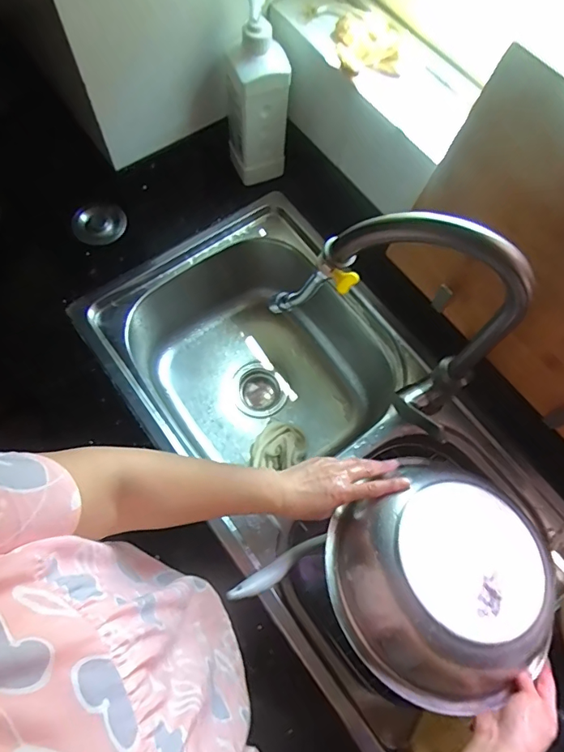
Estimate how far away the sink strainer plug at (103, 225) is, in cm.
79.3
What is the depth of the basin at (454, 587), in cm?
55.1
